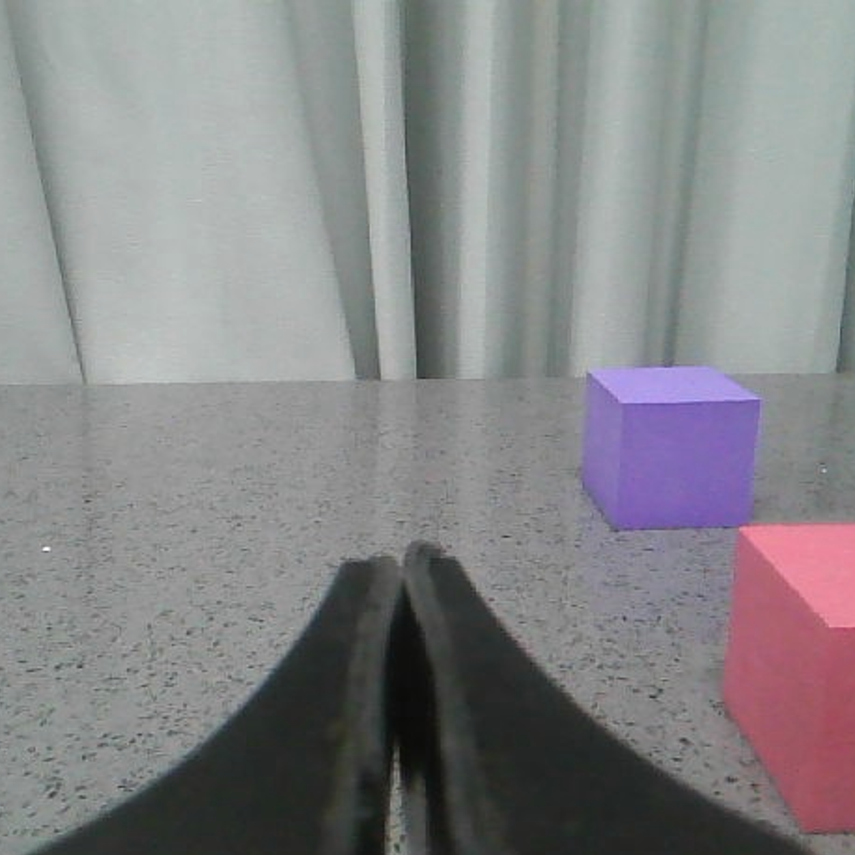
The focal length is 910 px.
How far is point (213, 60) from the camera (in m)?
0.60
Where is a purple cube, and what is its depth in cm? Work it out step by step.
Pixel: (671, 430)
Edges: (585, 447), (755, 447)
Apparent size = 755 - 585 = 170 px
Actual size ≈ 7.9 cm
Distance from the camera = focal length × actual size / apparent size = 910 × 7.9 / 170 = 42.3 cm
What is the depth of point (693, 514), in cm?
41.1
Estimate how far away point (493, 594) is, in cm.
35.7
